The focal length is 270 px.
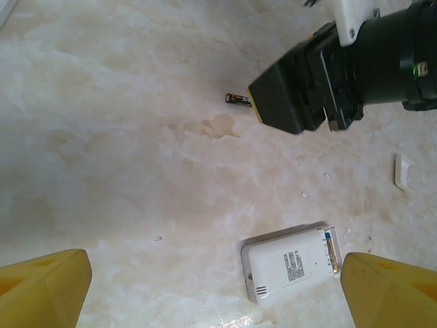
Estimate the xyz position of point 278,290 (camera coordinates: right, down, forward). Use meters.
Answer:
(0.060, 0.114, 0.246)

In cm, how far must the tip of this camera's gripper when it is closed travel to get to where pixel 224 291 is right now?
16.4

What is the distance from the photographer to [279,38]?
361 millimetres

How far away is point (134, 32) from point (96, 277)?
219 millimetres

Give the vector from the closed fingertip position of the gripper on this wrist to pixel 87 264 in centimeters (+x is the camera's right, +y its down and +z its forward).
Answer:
(-4.5, 0.0, 0.0)

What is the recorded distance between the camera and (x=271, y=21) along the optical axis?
36.1 centimetres

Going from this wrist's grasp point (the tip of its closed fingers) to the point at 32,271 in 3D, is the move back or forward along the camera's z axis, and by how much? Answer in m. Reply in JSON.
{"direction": "back", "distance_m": 0.020}

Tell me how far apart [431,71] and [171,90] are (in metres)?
0.20

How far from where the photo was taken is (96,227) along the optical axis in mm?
203

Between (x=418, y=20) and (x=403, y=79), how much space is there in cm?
3.1

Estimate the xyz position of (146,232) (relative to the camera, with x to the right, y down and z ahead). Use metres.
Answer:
(-0.055, 0.054, 0.219)

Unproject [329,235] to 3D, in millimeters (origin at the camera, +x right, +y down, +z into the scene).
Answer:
(129, 77, 297)

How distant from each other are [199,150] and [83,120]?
0.343ft

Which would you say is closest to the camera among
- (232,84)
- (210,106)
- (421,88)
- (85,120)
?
(421,88)

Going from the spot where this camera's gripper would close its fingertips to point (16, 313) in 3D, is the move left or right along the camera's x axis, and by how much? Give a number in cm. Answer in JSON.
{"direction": "left", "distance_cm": 4.6}

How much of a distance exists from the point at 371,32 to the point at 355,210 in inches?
9.75

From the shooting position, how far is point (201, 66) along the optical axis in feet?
0.94

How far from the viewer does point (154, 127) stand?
9.63 inches

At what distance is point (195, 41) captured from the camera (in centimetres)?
29.1

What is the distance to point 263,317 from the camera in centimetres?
25.0

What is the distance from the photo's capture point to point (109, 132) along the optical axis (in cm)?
22.4

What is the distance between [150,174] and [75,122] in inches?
2.84

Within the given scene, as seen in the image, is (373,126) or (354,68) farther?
(373,126)

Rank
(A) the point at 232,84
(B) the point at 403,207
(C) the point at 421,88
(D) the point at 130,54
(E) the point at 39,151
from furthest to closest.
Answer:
(B) the point at 403,207 > (A) the point at 232,84 > (D) the point at 130,54 > (E) the point at 39,151 > (C) the point at 421,88

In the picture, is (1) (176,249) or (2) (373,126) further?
(2) (373,126)

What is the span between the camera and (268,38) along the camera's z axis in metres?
0.35

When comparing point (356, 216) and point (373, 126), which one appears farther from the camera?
point (373, 126)
